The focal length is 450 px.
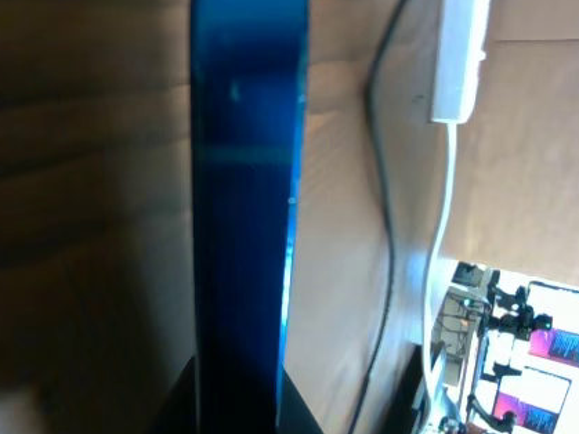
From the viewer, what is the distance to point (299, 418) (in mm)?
67

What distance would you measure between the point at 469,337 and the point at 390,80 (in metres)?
2.436

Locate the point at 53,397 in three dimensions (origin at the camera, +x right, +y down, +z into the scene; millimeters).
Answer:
(-52, 40, 94)

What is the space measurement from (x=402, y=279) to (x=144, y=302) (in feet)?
1.122

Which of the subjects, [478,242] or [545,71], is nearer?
[545,71]

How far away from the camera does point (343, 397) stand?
32.1 centimetres

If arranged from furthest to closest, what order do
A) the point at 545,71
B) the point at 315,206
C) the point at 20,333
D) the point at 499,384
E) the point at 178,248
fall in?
the point at 499,384, the point at 545,71, the point at 315,206, the point at 178,248, the point at 20,333

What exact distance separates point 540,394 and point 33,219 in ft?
10.792

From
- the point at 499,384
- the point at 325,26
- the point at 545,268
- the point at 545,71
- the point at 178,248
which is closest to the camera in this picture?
the point at 178,248

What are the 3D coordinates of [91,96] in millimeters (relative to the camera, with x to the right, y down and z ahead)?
(-41, -25, 90)

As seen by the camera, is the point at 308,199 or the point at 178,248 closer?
the point at 178,248

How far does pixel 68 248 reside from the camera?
9.0 cm

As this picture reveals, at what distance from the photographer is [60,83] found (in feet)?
0.270

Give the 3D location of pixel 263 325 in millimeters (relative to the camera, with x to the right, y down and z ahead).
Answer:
(-4, 14, 58)

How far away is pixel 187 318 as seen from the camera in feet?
0.440

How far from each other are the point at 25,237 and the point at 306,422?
0.061 m

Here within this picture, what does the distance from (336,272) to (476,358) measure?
8.259 ft

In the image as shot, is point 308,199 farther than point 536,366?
No

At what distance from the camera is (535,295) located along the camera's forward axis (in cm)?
261.7

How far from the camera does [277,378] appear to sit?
0.202 feet

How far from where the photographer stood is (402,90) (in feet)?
0.989

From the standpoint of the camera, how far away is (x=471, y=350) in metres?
2.448

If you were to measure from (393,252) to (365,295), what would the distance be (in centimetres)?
6.3
